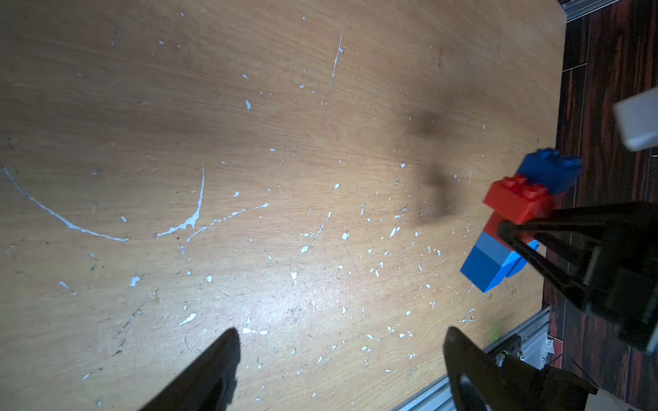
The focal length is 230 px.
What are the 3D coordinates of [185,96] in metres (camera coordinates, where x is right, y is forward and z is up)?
(-0.113, 0.172, 0.078)

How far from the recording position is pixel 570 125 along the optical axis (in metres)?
0.62

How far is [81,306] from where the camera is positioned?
15.0 centimetres

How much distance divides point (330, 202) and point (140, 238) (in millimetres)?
160

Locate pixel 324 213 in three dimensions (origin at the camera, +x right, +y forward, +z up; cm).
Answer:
(-1.2, 24.5, -0.6)

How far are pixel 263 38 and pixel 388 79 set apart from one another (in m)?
0.15

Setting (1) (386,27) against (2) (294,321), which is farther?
(1) (386,27)

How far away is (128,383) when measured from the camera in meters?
0.17

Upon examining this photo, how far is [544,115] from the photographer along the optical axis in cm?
55.8

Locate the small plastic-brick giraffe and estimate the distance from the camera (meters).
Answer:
(514, 198), 0.192 meters

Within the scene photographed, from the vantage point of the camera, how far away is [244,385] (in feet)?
0.69

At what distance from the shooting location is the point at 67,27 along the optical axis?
0.14 meters

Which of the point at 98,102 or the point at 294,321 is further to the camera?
the point at 294,321

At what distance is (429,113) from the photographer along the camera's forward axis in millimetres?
326

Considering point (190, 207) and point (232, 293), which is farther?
point (232, 293)

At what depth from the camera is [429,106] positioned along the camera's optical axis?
0.32 metres

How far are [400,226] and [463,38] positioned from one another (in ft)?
0.97

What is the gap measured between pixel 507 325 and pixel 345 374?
18.03 inches
